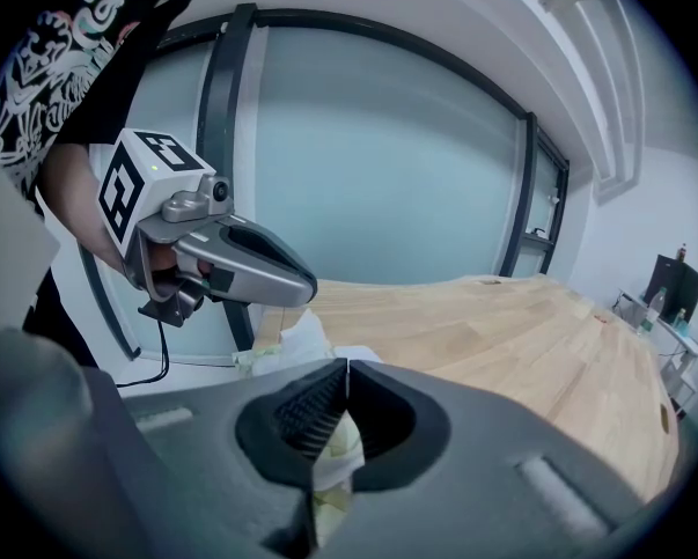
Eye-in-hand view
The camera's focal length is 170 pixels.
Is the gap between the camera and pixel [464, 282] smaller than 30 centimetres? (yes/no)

no

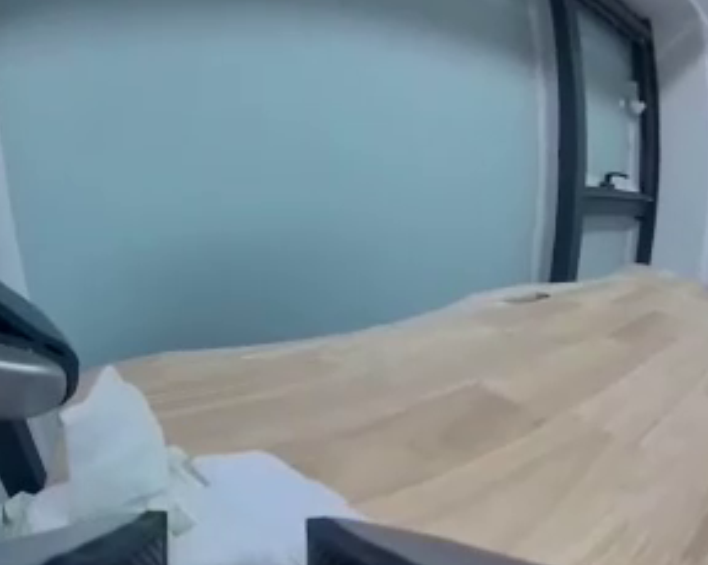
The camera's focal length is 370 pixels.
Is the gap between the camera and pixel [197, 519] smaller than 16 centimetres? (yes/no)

yes

